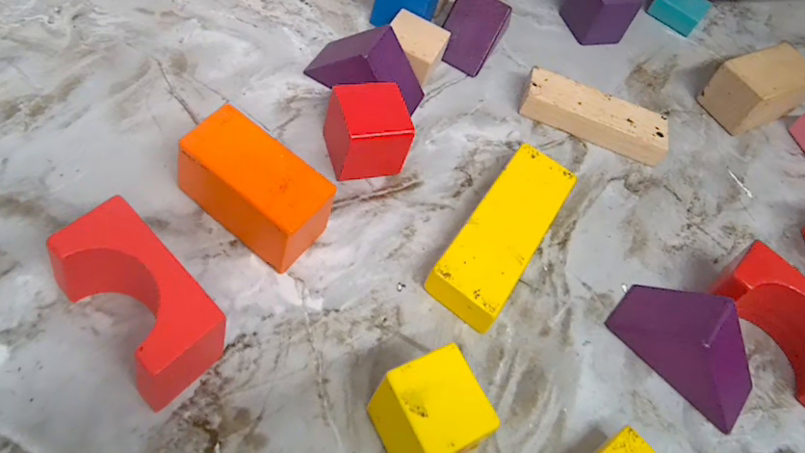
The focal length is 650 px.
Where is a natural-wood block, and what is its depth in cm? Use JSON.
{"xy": [763, 85], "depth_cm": 34.5}
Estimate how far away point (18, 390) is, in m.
0.203
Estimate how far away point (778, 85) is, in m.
0.348
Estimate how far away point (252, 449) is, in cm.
20.7
